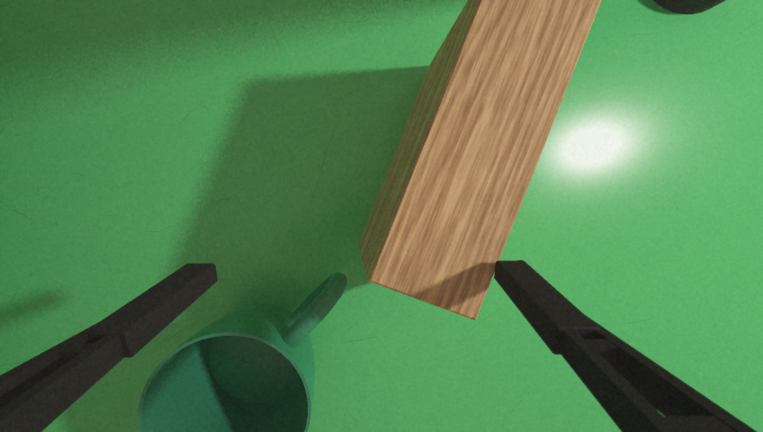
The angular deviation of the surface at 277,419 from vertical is 8 degrees.
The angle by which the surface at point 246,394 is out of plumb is 90 degrees.
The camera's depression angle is 83 degrees.
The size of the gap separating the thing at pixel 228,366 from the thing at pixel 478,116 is 1.5 cm.
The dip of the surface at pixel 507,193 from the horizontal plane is 0 degrees.
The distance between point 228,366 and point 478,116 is 20.6 cm.
